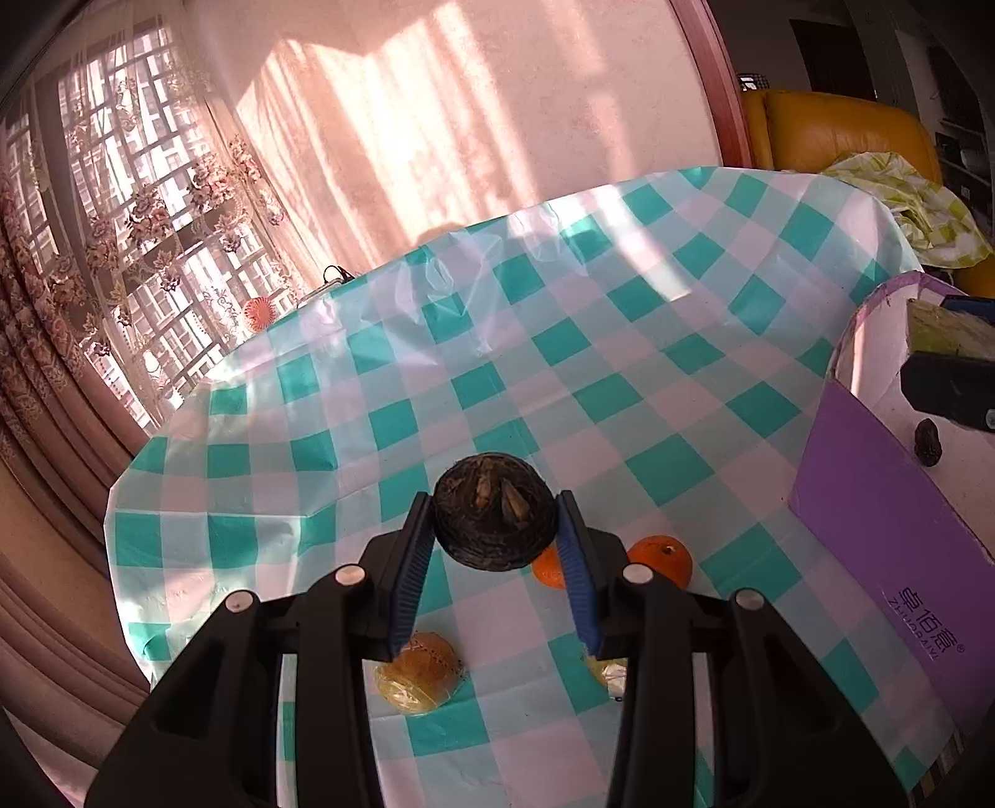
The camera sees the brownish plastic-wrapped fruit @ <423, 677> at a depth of 19.6 centimeters.
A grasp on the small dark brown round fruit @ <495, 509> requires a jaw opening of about 3.6 centimeters.
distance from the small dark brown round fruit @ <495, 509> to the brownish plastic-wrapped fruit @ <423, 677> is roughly 17.5 centimeters
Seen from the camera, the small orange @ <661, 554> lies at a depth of 19.9 centimeters.
